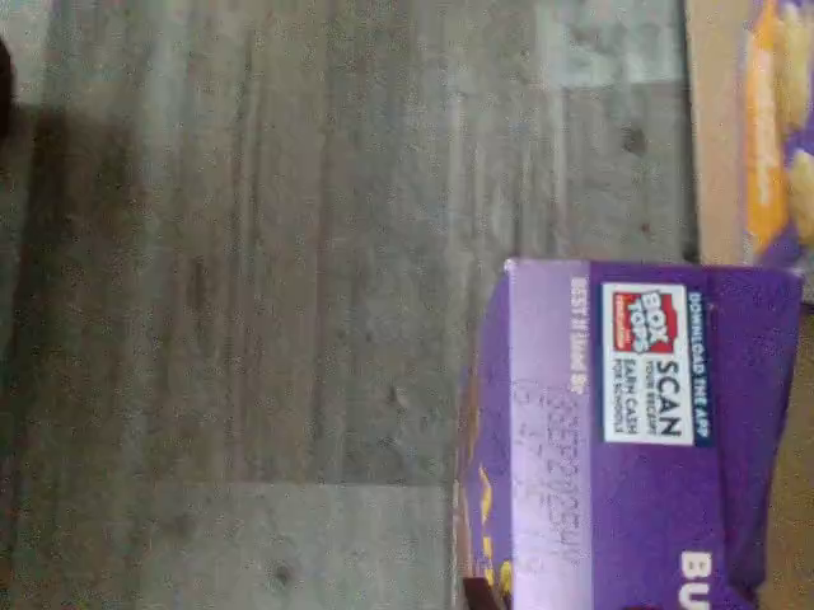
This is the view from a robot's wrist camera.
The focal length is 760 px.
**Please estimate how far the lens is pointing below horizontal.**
~73 deg

